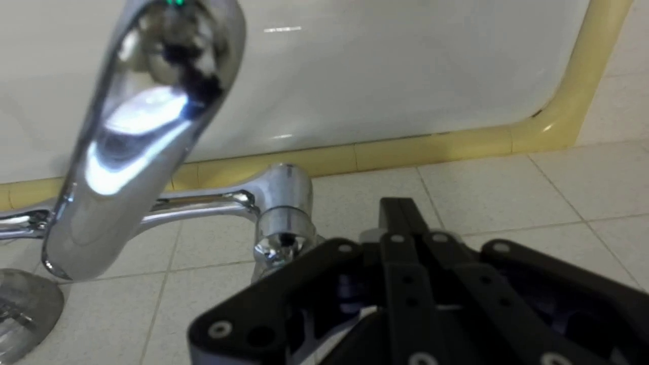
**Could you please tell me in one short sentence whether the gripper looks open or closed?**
The gripper looks closed.

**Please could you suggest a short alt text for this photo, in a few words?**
Black gripper near chrome bathroom fixtures

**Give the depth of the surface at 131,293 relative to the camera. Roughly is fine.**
Approximately 27cm

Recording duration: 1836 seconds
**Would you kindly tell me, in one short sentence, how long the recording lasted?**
The recording lasted 1836 seconds.

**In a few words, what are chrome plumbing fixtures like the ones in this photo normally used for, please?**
Supplying and controlling water

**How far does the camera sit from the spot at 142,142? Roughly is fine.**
Approximately 10cm

